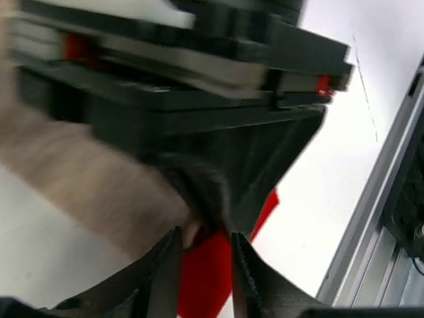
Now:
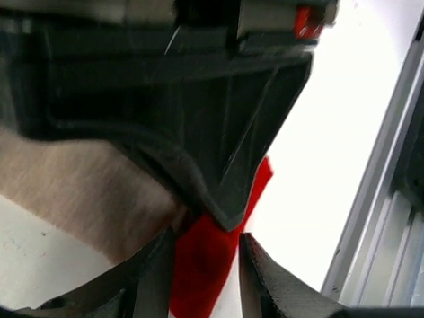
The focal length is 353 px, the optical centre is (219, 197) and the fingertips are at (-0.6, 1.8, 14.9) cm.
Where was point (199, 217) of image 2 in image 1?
[214, 233]
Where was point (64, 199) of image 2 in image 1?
[98, 206]
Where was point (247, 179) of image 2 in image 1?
[258, 205]
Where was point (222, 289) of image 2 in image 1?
[226, 297]
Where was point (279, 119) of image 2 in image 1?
[292, 158]
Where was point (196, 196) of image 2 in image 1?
[219, 215]
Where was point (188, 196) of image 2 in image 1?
[211, 214]
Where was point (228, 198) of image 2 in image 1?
[242, 220]
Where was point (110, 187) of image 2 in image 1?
[138, 199]
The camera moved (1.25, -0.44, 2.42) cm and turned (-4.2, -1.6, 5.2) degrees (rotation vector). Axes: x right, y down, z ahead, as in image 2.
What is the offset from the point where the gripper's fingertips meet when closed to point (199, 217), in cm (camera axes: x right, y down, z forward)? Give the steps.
Match in image 1: (214, 233)
Lens distortion: small
Without the rotation = (214, 233) rotated by (4.2, 1.6, -5.2) degrees = (226, 207)
Parallax in x = 226 − 199 = 27 px
Pixels from centre = 226 − 219 = 7 px
Depth = (focal length × move right − pixels from centre × move ahead) / parallax = (353 × 1.25 − 7 × 2.42) / 27 = (441.25 − 16.94) / 27 = 424.31 / 27 = 15.7 cm
Right of the camera = (x − centre x) × depth / focal length = (199 − 219) × 15.7 / 353 = -0.9 cm
Down from the camera = (y − centre y) × depth / focal length = (217 − 197) × 15.7 / 353 = 0.9 cm
Offset = (right, down, depth) − fingertips = (-0.9, 0.9, 15.7) − (-0.6, 1.8, 14.9) = (-0.3, -0.9, 0.8) cm
Between the fingers? maybe
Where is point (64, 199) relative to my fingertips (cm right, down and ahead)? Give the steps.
Match in image 1: (98, 206)
Lens distortion: small
Without the rotation = (98, 206) rotated by (4.2, 1.6, -5.2) degrees = (109, 191)
Parallax in x = 109 − 64 = 45 px
Pixels from centre = 109 − 219 = -110 px
Depth = (focal length × move right − pixels from centre × move ahead) / parallax = (353 × 1.25 − (-110) × 2.42) / 45 = (441.25 − (-266.2)) / 45 = 707.45 / 45 = 15.7 cm
Right of the camera = (x − centre x) × depth / focal length = (64 − 219) × 15.7 / 353 = -6.9 cm
Down from the camera = (y − centre y) × depth / focal length = (199 − 197) × 15.7 / 353 = 0.1 cm
Offset = (right, down, depth) − fingertips = (-6.9, 0.1, 15.7) − (-0.6, 1.8, 14.9) = (-6.3, -1.7, 0.8) cm
Between the fingers? no
